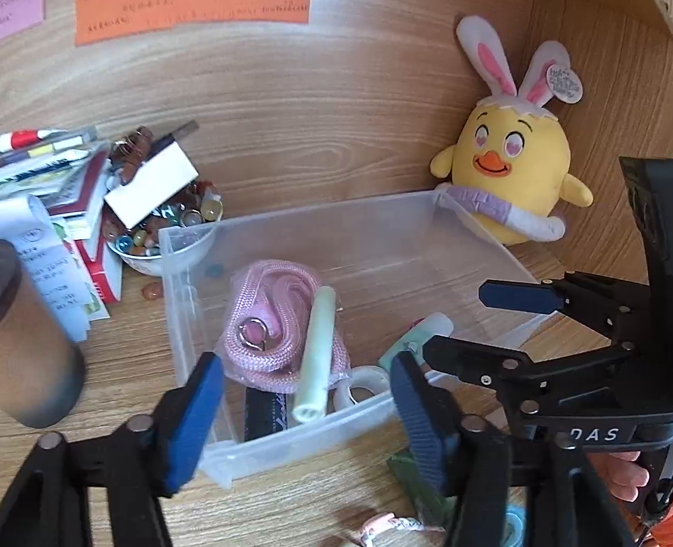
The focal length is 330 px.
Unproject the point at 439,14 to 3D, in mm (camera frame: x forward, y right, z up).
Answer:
(271, 122, 286)

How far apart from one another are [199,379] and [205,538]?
13.3 centimetres

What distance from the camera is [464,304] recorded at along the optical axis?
0.993ft

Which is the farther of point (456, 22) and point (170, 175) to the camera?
point (456, 22)

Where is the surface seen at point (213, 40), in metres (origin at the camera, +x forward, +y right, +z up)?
(0.217, -0.100, 0.201)

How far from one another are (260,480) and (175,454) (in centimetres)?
13.4

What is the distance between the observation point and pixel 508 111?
0.298 meters

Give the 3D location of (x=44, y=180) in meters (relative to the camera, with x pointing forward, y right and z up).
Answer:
(0.133, -0.172, 0.057)

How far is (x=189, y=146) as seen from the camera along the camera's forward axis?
0.905 feet

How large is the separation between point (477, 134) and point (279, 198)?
24.2cm

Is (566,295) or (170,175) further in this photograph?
(170,175)

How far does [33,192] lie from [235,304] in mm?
146

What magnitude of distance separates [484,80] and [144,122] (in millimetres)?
406

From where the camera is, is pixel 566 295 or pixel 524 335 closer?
pixel 566 295

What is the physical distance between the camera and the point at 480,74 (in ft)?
1.075

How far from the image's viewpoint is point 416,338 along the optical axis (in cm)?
22.9

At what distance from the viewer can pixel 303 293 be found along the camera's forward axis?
23.8cm

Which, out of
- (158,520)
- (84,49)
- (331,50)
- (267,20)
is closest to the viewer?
(158,520)

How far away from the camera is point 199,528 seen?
13.9 centimetres

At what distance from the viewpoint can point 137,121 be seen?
0.235 meters

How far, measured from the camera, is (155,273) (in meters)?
0.242

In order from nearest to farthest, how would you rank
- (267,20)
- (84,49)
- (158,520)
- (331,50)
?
(158,520)
(84,49)
(267,20)
(331,50)

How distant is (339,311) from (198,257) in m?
0.124
